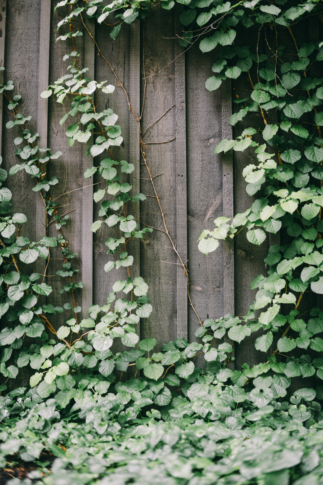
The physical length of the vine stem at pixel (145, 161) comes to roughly 4.5 ft.
